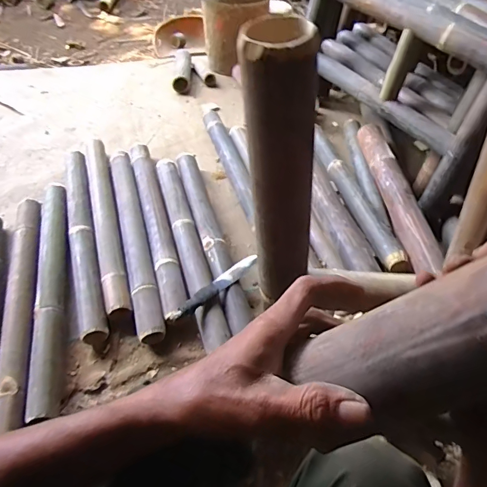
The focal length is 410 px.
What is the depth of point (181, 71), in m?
1.665
